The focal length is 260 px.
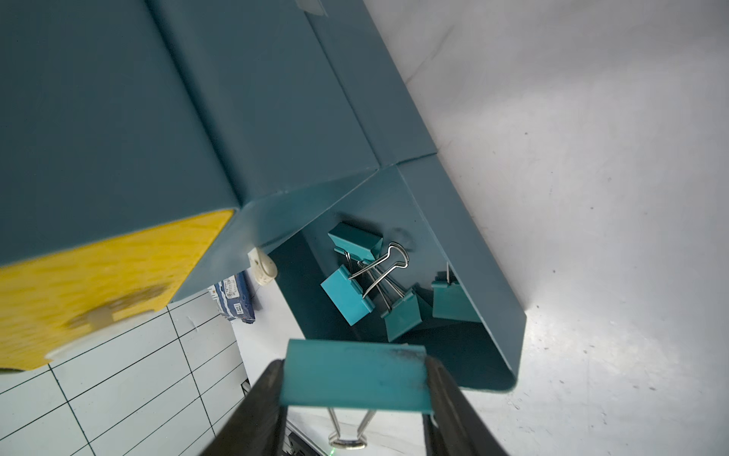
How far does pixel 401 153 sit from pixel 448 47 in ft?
0.258

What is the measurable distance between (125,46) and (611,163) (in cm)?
20.9

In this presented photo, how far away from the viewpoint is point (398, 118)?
16.0 centimetres

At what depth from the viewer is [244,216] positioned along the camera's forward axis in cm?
9.2

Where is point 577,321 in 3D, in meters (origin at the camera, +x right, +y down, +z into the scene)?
(0.141, 0.055, 0.162)

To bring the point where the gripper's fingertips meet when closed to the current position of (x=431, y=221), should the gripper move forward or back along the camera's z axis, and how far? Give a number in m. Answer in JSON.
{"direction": "forward", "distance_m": 0.045}

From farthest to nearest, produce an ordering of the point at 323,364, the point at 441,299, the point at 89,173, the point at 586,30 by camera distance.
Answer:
the point at 441,299, the point at 586,30, the point at 323,364, the point at 89,173

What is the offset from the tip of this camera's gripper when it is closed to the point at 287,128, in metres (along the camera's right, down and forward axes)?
(-0.027, -0.086, 0.003)

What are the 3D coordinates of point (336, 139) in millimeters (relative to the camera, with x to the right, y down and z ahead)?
(-9, -37, 114)

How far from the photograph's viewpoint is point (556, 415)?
18.6 cm

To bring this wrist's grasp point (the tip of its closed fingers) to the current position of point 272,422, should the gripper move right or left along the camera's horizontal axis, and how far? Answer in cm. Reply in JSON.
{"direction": "left", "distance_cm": 2.6}

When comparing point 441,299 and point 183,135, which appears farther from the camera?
point 441,299

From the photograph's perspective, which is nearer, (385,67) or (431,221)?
(431,221)

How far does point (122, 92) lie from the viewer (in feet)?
0.227

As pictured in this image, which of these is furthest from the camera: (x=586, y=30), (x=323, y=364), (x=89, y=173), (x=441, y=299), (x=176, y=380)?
(x=176, y=380)

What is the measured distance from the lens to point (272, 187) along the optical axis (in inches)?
3.38

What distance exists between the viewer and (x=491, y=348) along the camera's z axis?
16.5cm

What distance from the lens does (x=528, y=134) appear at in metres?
0.152

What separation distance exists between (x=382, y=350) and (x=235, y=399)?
0.733 m

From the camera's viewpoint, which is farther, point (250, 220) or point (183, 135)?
point (250, 220)

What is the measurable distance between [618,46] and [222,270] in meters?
0.250

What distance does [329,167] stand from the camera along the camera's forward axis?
0.105 m

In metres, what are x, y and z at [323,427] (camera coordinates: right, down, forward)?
(-0.055, 0.312, 0.429)

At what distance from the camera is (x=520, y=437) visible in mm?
208

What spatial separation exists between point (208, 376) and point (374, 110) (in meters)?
0.693

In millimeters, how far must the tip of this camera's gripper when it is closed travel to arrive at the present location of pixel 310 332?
187

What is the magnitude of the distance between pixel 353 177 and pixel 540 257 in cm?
13.5
